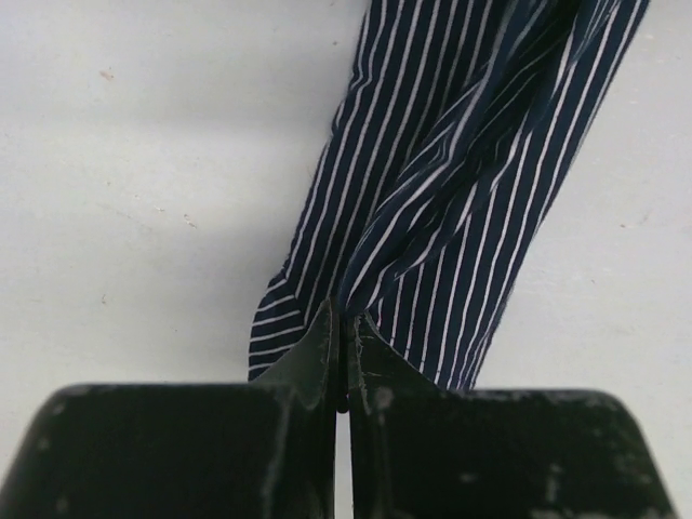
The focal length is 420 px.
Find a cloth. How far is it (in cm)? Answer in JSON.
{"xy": [471, 102], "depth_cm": 15.2}
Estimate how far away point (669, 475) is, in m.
0.184
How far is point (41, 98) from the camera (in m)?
0.196
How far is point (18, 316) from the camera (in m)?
0.227
